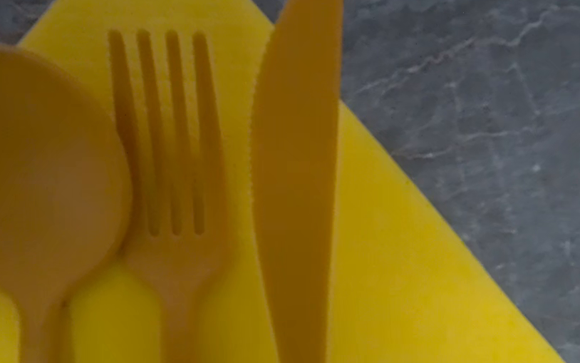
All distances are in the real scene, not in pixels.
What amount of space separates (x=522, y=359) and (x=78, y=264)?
10.6cm

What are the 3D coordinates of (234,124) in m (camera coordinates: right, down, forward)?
(-0.012, -0.011, 0.108)

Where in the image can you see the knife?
(298, 175)

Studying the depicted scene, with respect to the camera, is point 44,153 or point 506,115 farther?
point 506,115

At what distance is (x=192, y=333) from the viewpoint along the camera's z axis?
0.10 meters

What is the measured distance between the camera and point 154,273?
102mm

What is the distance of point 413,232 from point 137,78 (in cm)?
6.8

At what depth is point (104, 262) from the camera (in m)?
0.10

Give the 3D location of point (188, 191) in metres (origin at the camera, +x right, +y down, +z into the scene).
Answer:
(-0.021, 0.003, 0.103)

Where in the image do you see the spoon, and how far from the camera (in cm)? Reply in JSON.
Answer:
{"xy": [10, 168], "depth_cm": 9.2}

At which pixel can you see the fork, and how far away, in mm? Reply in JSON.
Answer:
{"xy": [170, 175], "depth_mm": 103}

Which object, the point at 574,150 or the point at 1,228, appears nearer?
the point at 1,228

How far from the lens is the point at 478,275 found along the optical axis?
0.372 feet

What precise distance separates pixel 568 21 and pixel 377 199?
59 millimetres

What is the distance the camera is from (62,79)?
0.293 ft

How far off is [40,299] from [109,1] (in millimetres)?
59

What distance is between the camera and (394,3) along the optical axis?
11.4 cm

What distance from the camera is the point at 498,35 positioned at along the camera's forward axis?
117 millimetres

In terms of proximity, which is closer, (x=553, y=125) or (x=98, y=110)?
(x=98, y=110)

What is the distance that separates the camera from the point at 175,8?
0.11 meters
